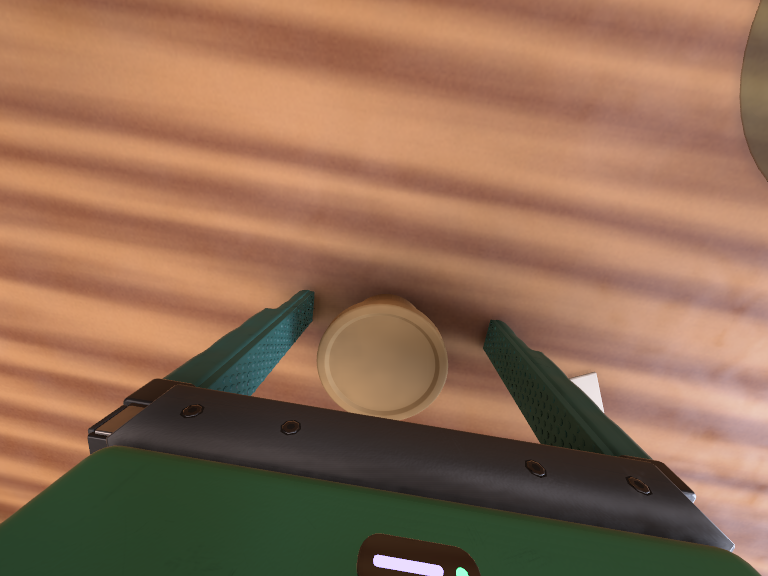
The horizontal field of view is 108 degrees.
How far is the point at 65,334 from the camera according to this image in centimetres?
22.7

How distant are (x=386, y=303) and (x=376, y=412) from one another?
6.8 cm

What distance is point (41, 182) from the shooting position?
0.196 m

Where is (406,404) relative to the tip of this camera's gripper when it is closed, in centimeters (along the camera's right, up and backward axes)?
(0.2, -4.5, 4.3)

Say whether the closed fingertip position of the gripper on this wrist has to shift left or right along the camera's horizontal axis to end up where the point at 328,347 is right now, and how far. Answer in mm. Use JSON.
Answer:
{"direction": "left", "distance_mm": 42}

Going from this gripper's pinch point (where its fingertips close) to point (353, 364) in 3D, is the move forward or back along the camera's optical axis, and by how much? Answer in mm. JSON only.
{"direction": "back", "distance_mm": 48}

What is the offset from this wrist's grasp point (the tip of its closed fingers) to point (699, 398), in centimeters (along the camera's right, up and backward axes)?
(22.5, -5.9, -0.3)

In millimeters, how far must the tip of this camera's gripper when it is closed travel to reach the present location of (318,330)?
62

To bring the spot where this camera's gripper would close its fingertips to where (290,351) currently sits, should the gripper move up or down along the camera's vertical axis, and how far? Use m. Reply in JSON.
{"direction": "down", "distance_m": 0.026}

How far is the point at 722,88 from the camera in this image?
159mm

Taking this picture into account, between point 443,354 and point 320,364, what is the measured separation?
0.227 feet

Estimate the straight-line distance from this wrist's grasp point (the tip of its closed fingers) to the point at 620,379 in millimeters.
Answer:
172

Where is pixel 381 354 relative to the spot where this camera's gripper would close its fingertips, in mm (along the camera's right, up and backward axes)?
(-13, -13, 50)

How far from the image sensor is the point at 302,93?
172mm

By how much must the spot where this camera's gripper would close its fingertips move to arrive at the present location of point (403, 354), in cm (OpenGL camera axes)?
(-0.1, -1.3, 5.1)

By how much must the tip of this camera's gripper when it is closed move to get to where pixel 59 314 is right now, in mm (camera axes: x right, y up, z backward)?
(-271, 3, -16)

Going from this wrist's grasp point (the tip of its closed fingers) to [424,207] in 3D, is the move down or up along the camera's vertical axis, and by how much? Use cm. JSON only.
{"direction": "up", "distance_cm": 7.7}

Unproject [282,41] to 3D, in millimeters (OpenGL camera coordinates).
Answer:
(-60, 146, -165)

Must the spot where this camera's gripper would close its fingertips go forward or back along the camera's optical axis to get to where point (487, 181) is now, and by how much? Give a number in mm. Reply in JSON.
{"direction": "back", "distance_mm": 28}

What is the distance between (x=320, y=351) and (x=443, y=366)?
0.069 metres
